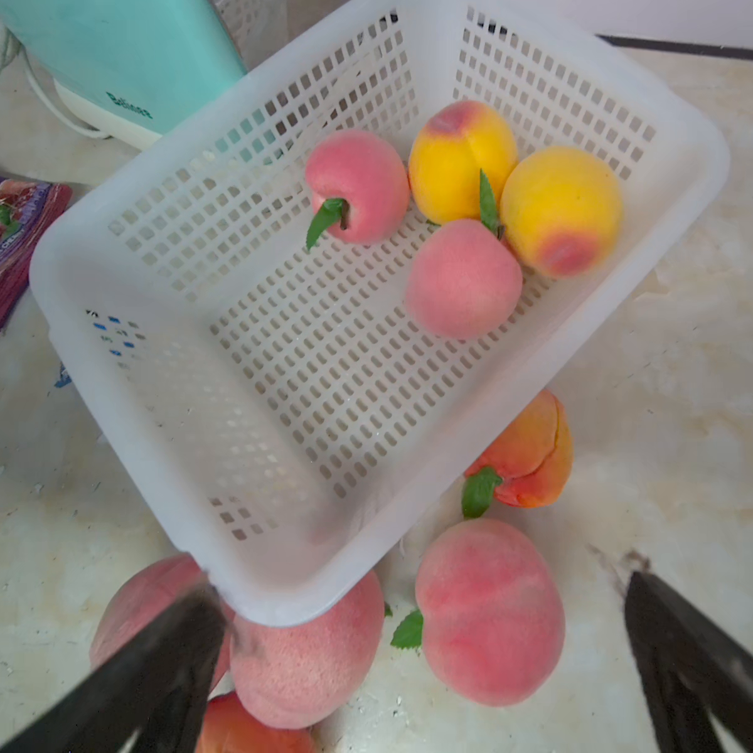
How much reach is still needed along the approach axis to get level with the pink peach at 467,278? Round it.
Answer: About 8 in.
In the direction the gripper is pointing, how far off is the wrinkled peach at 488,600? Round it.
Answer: Approx. 3 in.
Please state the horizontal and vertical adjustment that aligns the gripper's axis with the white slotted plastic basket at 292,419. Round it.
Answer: Move 4 in to the left and 3 in down.
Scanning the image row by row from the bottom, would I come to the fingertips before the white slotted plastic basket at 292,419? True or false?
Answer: True.
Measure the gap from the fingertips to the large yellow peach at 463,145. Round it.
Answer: Close to 11 in.
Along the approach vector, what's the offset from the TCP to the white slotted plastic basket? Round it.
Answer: The white slotted plastic basket: 8 in.
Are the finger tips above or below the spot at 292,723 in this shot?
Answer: The finger tips appear above the spot at 292,723 in the shot.
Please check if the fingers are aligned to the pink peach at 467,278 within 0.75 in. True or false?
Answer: false
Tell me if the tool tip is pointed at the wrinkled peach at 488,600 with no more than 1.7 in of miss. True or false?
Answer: false
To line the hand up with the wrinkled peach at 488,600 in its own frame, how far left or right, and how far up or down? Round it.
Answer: Aligning the claw with the wrinkled peach at 488,600 in the gripper frame takes 1 in to the right and 4 in down.
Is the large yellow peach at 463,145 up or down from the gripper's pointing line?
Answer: To aim directly at the large yellow peach at 463,145, the end effector must shift, in its own frame, up.
